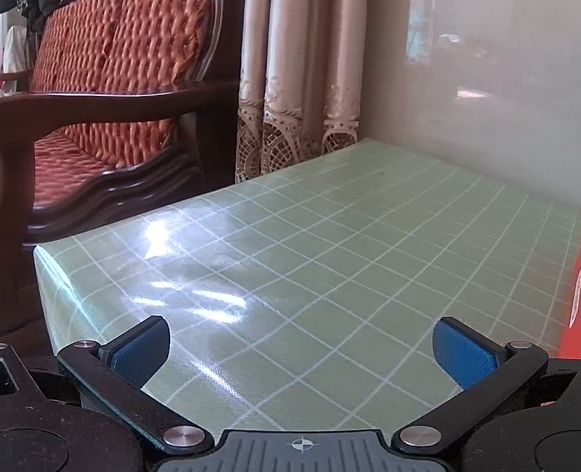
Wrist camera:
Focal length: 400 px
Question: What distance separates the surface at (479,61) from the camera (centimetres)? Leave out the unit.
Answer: 52.8

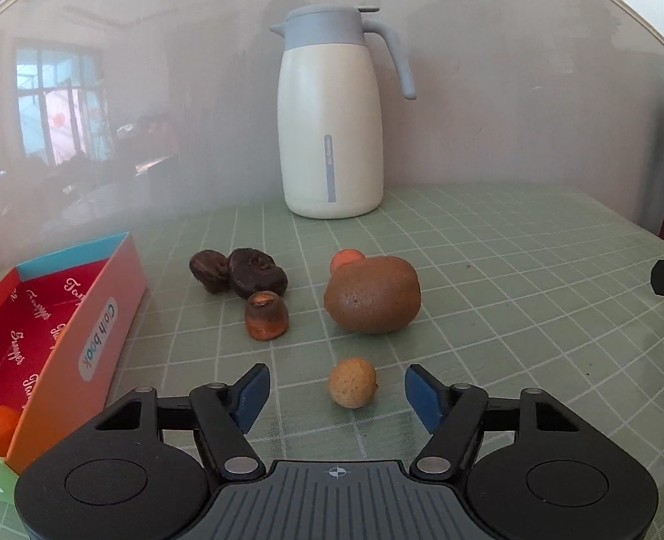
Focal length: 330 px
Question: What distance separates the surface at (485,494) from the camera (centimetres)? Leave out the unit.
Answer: 4.6

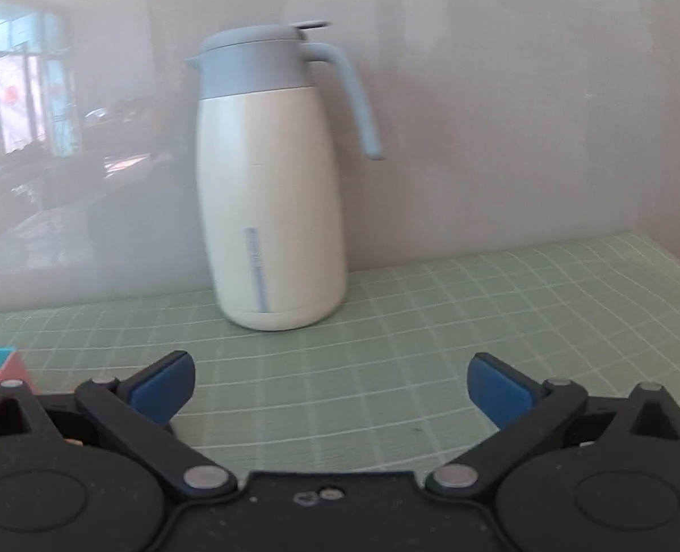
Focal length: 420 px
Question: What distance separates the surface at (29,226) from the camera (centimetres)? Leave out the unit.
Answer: 43.2

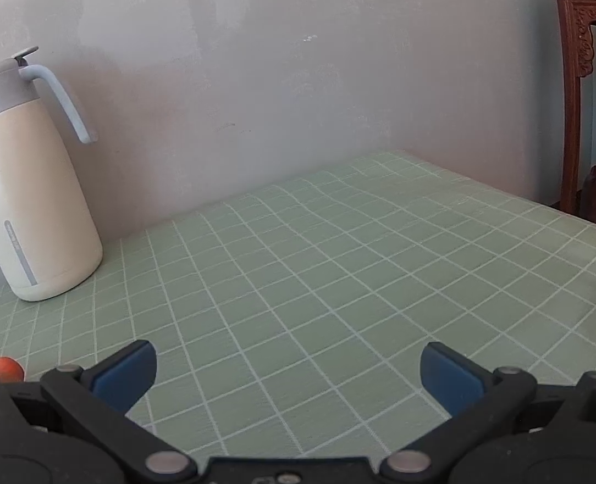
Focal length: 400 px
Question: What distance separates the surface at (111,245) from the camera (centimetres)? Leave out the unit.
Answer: 49.5

